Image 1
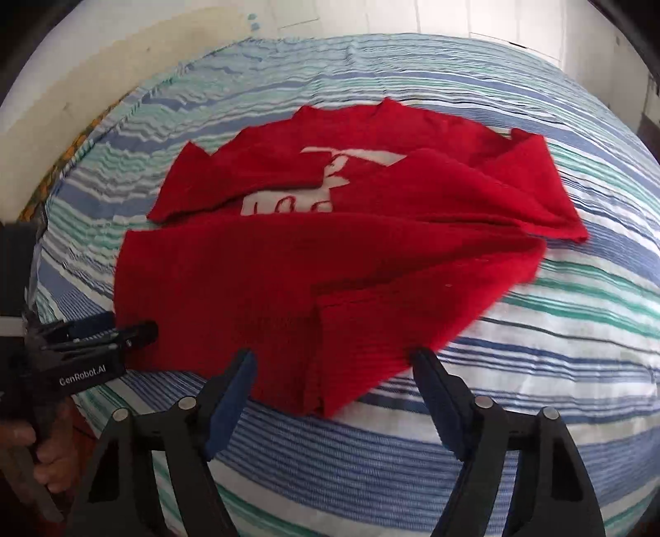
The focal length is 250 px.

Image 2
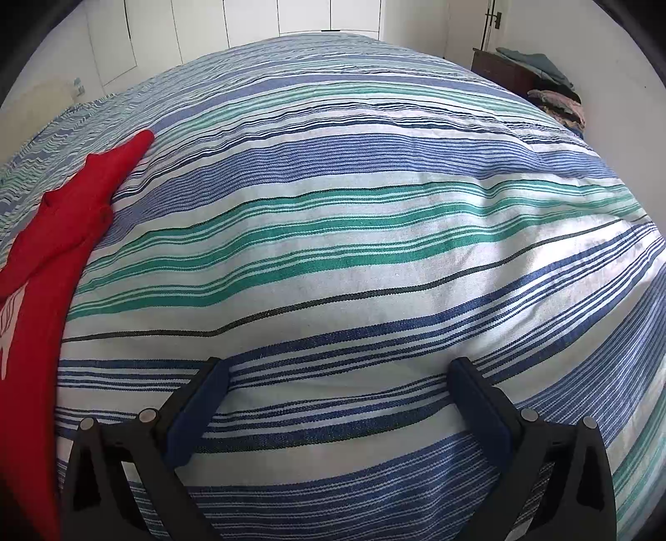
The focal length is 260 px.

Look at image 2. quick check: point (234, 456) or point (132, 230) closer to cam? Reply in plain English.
Point (234, 456) is in front.
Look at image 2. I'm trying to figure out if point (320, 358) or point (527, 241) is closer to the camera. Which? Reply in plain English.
Point (320, 358), by the look of it.
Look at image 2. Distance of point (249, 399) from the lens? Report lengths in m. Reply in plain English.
0.086 meters.
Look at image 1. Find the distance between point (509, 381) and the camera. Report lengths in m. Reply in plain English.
0.100 meters.
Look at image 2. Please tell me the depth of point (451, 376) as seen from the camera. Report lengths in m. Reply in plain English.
0.089 meters, roughly.
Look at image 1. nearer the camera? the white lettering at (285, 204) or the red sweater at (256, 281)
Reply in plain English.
The red sweater is nearer the lens.
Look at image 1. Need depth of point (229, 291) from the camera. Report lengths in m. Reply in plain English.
0.154 meters, roughly.
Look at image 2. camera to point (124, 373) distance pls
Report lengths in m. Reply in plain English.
Around 0.087 meters.
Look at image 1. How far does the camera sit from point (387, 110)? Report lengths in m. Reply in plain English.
Roughly 0.260 meters from the viewpoint.
